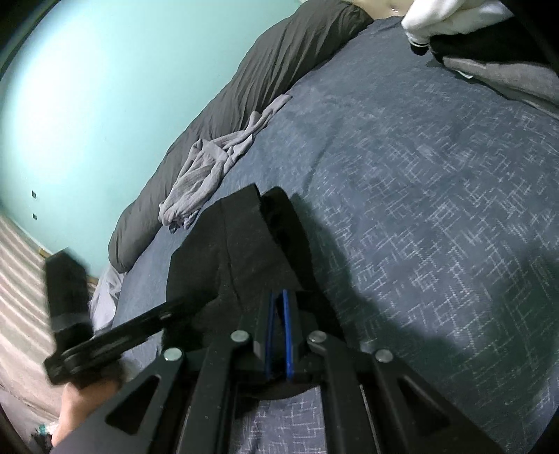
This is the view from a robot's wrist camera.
- lens-to-surface at column 109, row 238 distance (m): 1.233
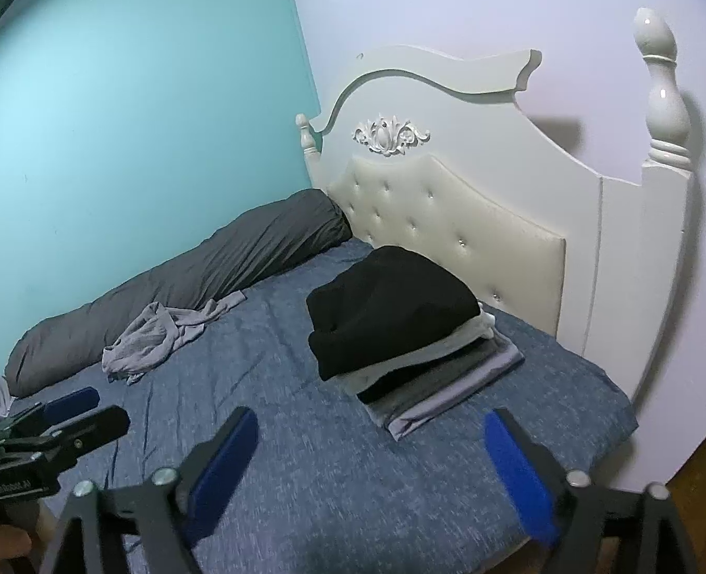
- lens-to-surface at column 235, row 548 distance (m): 0.344
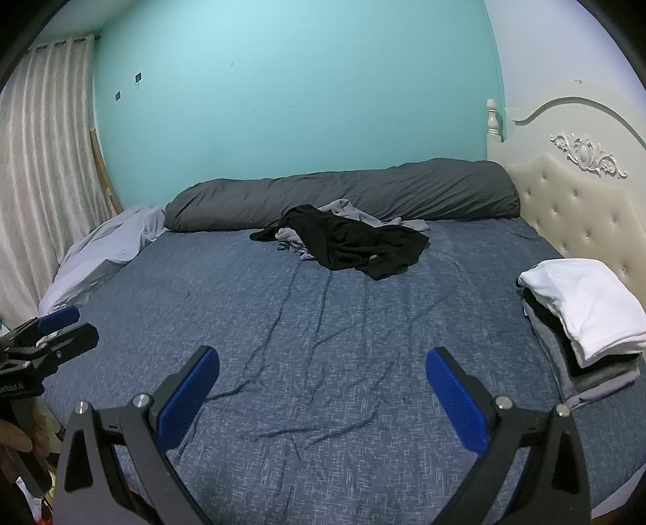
- lens-to-surface at column 246, row 377 distance (m): 0.482
